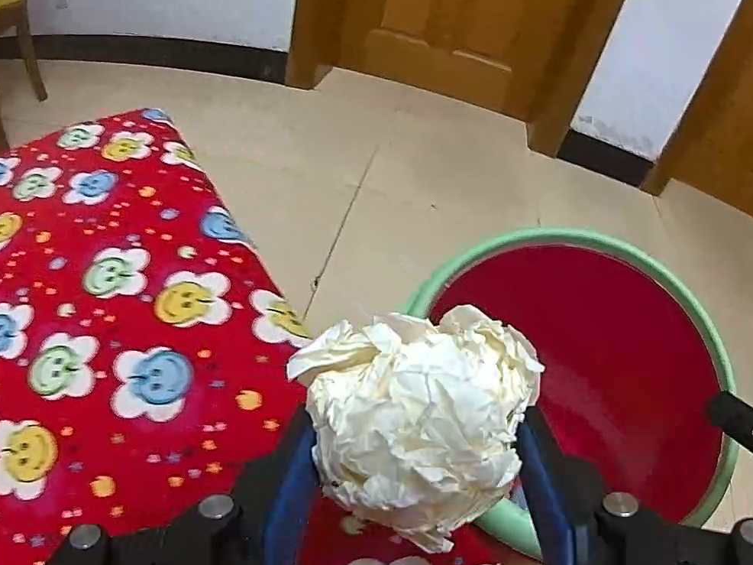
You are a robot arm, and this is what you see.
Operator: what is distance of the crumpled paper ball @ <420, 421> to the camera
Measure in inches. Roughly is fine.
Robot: 3 inches
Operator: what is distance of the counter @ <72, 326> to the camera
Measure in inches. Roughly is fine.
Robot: 7 inches
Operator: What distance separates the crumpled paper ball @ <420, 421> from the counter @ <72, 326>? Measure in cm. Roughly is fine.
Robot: 19 centimetres
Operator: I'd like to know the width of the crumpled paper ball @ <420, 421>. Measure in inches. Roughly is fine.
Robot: 2 inches
